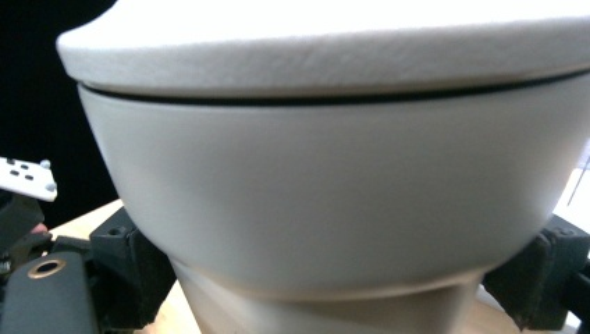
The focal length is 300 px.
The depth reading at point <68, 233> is 32.0 centimeters.
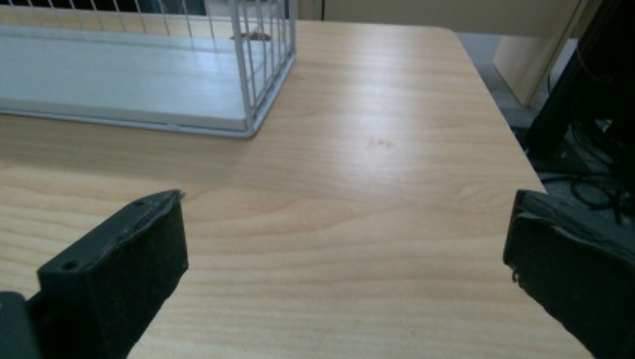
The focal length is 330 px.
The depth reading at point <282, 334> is 13.0 centimeters.
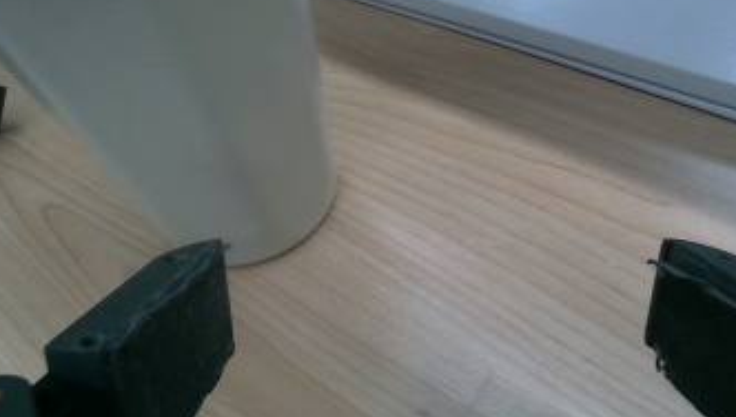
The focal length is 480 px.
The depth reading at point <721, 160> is 17.2 centimeters.
